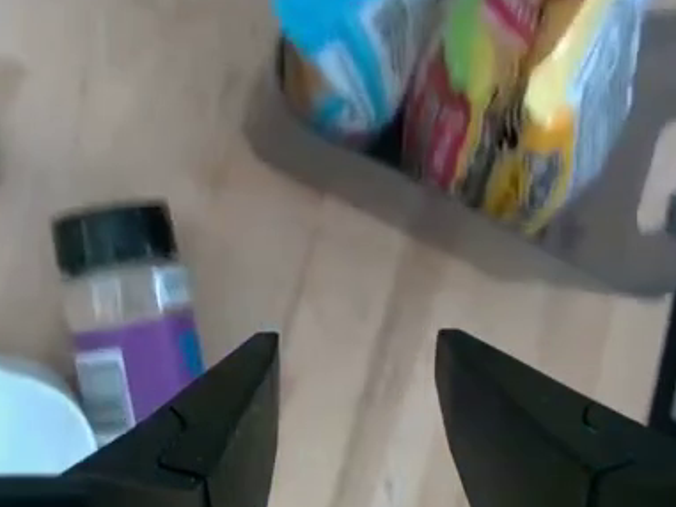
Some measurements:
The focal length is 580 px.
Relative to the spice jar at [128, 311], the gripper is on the right.
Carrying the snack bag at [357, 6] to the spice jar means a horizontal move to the left in the frame.
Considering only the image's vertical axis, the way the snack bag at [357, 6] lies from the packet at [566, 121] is up.
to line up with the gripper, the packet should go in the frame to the left.
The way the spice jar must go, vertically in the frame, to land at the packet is up.
